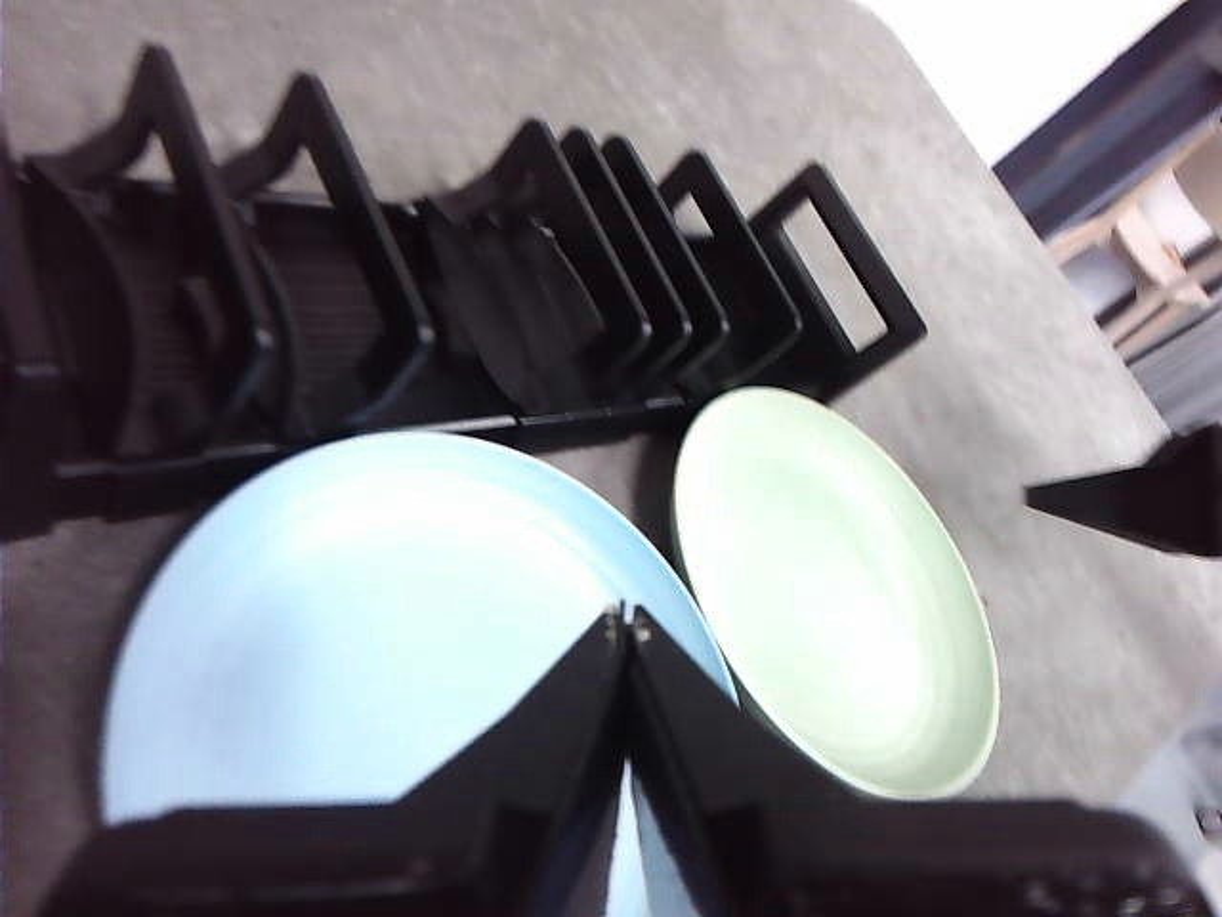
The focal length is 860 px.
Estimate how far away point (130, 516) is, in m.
0.26
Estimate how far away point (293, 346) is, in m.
0.27
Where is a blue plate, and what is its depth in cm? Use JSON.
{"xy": [363, 614], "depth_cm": 28.2}
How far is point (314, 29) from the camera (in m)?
0.41
